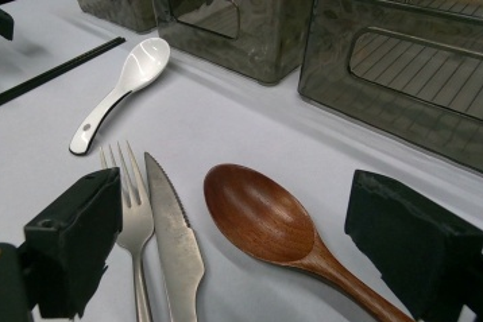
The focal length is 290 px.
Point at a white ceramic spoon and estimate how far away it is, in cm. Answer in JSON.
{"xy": [149, 57], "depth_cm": 26.2}
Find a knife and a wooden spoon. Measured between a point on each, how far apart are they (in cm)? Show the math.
Knife: at (180, 255), depth: about 14.9 cm
Wooden spoon: at (261, 218), depth: about 14.8 cm
Difference in the image plane: about 4.5 cm
Depth difference = 14.9 - 14.8 = 0.1 cm
Straight-line distance = sqrt(difference in the image plane^2 + depth difference^2) = sqrt(4.5^2 + 0.1^2) = 4.5 cm
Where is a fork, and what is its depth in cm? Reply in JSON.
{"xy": [136, 233], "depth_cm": 15.9}
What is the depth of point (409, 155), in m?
0.178
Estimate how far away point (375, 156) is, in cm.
18.0
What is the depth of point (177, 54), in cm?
29.4
